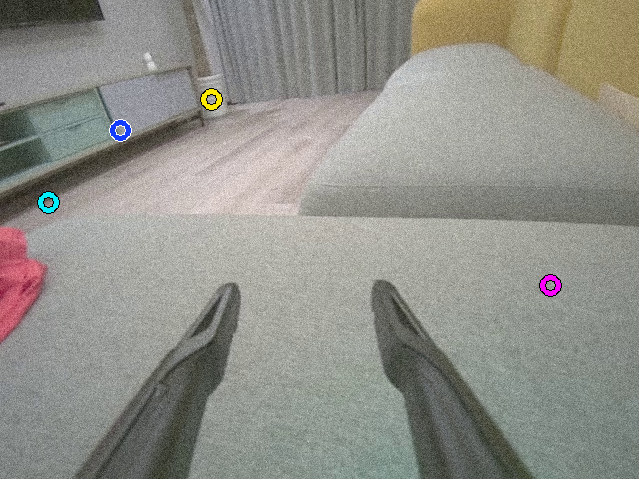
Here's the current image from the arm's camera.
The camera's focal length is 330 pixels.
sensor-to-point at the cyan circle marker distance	5.7 feet
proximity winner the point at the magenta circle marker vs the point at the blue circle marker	the point at the magenta circle marker
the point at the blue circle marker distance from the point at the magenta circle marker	8.4 feet
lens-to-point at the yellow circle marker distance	10.3 feet
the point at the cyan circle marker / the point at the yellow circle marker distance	6.1 feet
